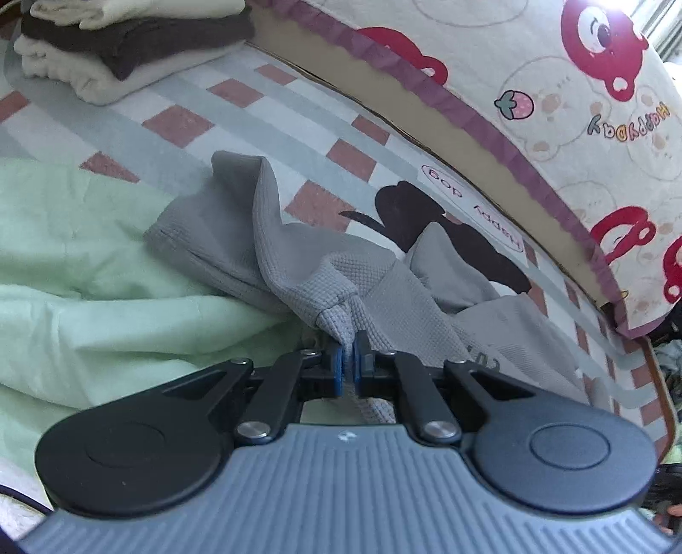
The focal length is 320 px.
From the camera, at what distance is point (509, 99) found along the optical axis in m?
0.487

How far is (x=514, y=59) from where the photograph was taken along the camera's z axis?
43.2cm

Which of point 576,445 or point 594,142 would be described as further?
point 594,142

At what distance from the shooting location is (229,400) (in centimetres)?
7.4

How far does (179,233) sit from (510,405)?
200 millimetres

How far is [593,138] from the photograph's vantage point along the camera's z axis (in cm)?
46.6

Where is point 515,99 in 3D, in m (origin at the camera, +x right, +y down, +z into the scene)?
(0.319, -0.319, 0.482)

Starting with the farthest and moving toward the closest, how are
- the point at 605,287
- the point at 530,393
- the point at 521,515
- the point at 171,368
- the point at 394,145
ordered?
the point at 605,287
the point at 394,145
the point at 171,368
the point at 530,393
the point at 521,515

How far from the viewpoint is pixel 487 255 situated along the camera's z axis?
496 mm

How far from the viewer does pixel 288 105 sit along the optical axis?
0.449 m

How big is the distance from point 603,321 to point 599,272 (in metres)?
0.194

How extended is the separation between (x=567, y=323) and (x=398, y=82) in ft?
1.948

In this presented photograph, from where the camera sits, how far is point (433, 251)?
1.266 feet

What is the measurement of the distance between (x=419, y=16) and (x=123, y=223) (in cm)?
56.2

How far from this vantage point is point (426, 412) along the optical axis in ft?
0.221

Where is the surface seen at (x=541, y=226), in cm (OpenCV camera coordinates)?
(44.9, -9.5, 63.6)

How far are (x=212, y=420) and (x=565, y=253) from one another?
2.712 feet

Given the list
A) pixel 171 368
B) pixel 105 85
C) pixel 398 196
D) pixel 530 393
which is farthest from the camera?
pixel 398 196

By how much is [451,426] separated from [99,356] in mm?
180

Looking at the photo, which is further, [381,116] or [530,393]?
[381,116]

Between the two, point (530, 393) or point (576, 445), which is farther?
point (530, 393)

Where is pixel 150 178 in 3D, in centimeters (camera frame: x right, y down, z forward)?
(-19.1, -8.6, 25.9)

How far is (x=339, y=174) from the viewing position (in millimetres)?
408
